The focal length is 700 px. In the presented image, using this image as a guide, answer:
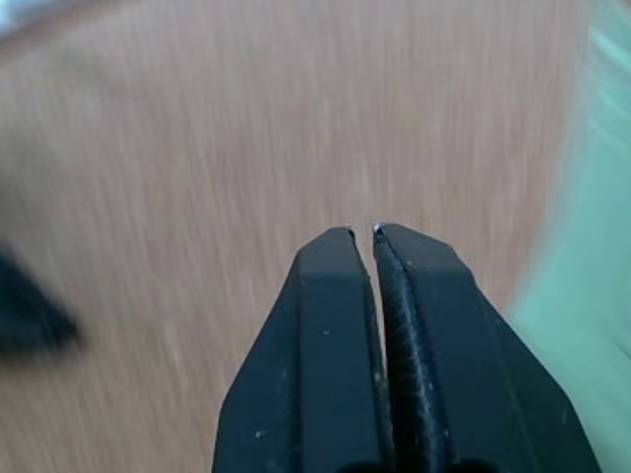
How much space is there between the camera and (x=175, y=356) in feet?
0.448

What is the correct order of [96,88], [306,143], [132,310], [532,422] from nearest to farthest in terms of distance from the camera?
[532,422]
[132,310]
[306,143]
[96,88]

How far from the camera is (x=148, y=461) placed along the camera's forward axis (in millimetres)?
122

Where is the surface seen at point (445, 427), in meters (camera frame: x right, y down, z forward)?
(0.011, 0.017, 0.063)

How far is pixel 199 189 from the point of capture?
171mm

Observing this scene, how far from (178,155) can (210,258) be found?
4.0 cm

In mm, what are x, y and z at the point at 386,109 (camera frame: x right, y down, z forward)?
(19, -34, 183)

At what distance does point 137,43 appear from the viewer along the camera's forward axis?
0.229 m

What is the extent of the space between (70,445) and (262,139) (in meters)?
0.089

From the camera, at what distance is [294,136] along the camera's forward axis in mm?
180

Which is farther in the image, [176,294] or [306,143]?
[306,143]

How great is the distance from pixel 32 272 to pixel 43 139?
0.180 ft

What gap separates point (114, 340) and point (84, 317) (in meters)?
0.010

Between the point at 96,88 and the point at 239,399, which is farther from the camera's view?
the point at 96,88

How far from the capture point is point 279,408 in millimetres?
66

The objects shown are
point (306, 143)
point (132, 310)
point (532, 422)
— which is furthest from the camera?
point (306, 143)

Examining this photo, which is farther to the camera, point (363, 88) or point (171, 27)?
point (171, 27)

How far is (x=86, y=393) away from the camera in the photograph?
0.133 metres

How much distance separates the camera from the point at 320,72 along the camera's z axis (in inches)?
7.88

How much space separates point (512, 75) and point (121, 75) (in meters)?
0.117

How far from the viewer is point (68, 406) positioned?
0.131 m

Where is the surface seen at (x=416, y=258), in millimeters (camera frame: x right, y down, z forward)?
(12, 3, 84)

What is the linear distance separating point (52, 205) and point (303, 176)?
6.3 cm
